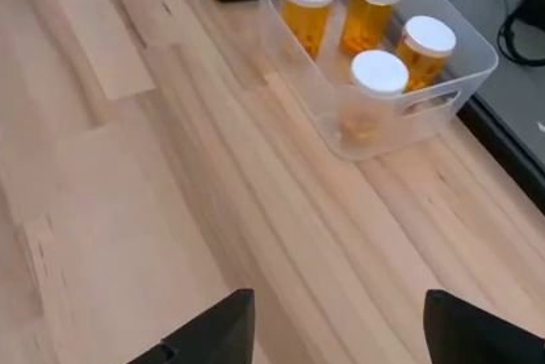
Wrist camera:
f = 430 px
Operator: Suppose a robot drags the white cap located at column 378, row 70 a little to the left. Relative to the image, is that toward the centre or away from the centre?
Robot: toward the centre
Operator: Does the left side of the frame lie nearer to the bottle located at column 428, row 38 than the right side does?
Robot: no
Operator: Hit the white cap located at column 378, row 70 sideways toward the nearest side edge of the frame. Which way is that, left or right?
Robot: right
